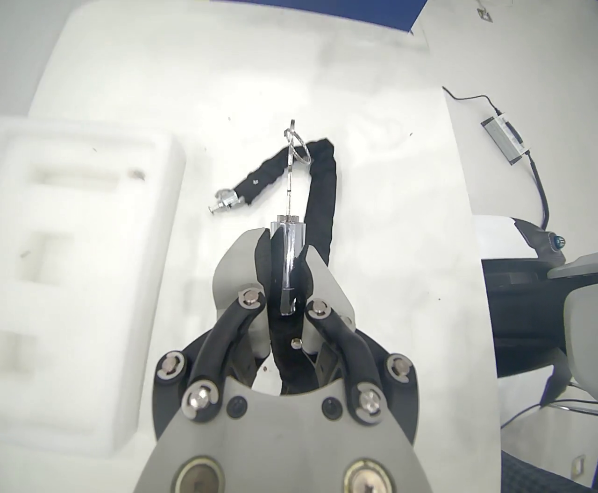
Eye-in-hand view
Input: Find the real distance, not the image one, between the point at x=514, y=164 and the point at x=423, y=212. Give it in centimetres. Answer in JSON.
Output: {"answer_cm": 148.5}
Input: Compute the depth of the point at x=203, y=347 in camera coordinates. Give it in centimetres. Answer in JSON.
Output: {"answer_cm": 7.2}
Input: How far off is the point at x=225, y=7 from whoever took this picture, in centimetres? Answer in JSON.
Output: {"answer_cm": 32.6}
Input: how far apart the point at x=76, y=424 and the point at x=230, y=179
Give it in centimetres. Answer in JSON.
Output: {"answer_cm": 27.3}
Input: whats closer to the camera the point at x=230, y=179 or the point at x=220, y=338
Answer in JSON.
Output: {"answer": "point at x=220, y=338"}
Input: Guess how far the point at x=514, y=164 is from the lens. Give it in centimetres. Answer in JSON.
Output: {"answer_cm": 117.8}
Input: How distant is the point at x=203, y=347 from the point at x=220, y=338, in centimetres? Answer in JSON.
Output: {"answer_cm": 0.6}
